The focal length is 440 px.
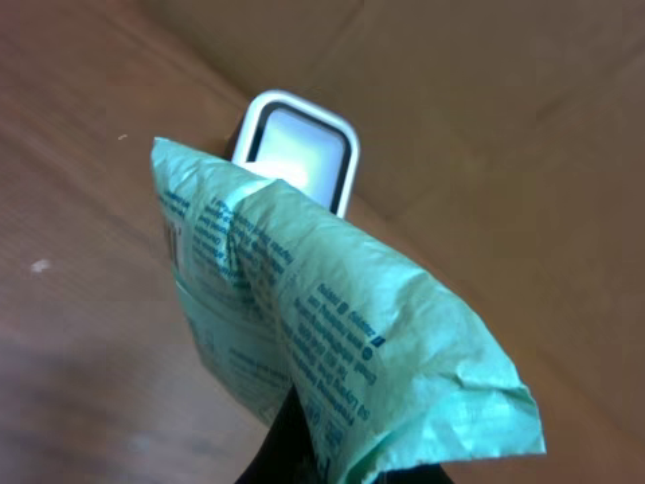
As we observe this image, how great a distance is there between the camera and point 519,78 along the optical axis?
294 mm

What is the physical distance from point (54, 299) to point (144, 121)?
0.484 ft

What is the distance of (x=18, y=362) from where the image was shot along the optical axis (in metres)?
0.26

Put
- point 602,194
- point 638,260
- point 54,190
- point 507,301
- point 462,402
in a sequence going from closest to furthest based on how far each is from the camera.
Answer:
point 462,402
point 54,190
point 602,194
point 638,260
point 507,301

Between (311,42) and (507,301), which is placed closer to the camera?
(311,42)

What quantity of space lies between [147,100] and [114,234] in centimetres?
11.8

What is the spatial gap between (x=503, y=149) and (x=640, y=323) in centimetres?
22.6

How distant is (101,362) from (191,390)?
5.7cm

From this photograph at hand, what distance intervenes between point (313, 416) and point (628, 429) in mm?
602

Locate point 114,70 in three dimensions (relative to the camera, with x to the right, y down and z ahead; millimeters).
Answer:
(-161, -134, 352)

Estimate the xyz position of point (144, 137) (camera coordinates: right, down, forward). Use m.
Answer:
(-0.134, -0.079, 0.342)

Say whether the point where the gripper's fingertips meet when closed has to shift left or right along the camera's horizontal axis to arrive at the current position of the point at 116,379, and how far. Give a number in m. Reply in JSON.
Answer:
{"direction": "left", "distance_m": 0.133}

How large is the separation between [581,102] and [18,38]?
399 mm

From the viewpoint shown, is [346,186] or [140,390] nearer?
[140,390]

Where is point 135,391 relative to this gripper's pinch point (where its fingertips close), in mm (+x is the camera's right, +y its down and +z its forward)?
(-123, 58, 183)

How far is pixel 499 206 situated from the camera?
0.38 metres

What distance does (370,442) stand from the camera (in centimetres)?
6.3

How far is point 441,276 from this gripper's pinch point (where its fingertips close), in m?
0.37

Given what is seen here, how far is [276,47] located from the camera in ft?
1.22

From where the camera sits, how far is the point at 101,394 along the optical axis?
0.27 meters

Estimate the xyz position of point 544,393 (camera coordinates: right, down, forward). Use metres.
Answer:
(0.240, 0.163, 0.449)

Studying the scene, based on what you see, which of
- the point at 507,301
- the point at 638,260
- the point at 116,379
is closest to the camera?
the point at 116,379

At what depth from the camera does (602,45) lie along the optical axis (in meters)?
0.26

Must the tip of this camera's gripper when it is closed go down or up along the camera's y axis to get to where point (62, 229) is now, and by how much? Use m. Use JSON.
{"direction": "up", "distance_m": 0.043}

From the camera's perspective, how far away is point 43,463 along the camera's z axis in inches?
9.71

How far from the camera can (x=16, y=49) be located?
32.2cm

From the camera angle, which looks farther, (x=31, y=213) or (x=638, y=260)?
(x=638, y=260)
